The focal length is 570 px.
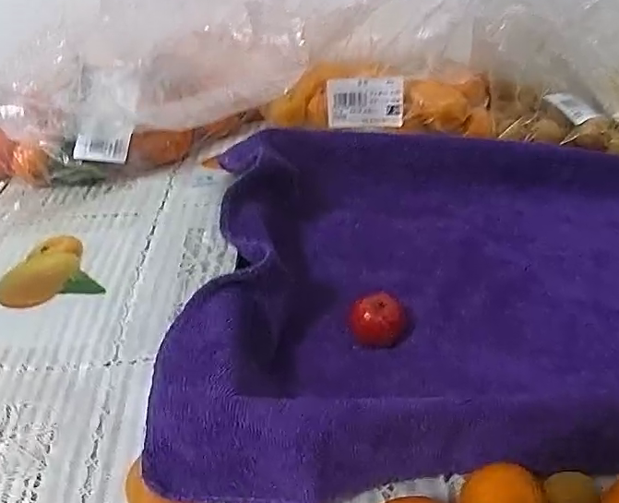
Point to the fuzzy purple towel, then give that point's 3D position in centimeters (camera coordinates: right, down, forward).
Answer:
[517, 288], at (10.8, 1.7, 28.2)

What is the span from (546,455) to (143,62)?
30.7cm

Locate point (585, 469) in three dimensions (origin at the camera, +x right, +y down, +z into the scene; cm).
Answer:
(10.9, 8.4, 19.4)

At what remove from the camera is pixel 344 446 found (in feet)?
0.610

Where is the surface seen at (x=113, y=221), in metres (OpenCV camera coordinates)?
(-0.125, -0.024, 0.346)

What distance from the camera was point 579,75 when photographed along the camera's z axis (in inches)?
14.64

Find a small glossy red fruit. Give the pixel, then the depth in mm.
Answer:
(376, 320), 243 mm

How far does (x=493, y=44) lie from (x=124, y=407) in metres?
0.322

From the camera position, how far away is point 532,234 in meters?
0.323

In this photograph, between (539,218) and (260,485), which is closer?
(260,485)

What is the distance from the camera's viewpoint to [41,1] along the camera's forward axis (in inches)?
17.86

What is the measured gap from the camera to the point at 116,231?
1.110 feet

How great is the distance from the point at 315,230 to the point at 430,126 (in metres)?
0.134

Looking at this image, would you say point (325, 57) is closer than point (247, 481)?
No

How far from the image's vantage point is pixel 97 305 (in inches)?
11.33

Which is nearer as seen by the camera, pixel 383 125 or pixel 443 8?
pixel 443 8

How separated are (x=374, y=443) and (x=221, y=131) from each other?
0.296 meters

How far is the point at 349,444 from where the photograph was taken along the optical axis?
7.33 inches

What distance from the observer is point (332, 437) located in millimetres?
184
